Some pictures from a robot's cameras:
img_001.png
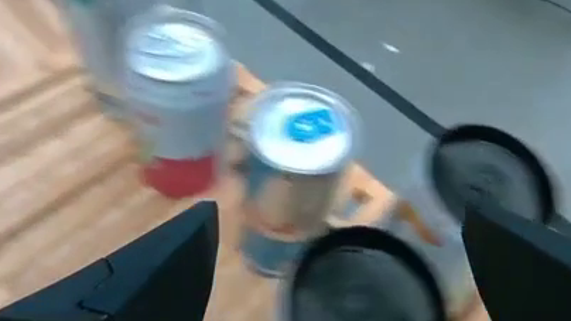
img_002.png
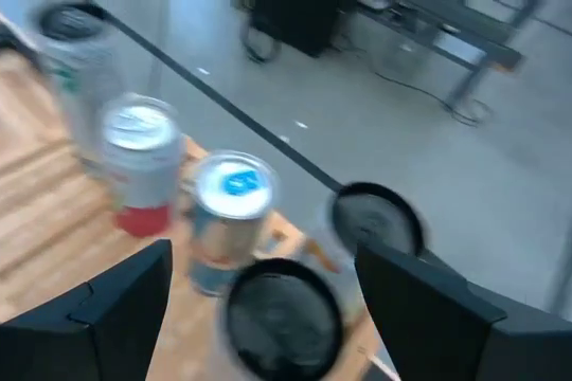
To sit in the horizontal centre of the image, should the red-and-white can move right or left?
right
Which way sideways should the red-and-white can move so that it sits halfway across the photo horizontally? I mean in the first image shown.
right
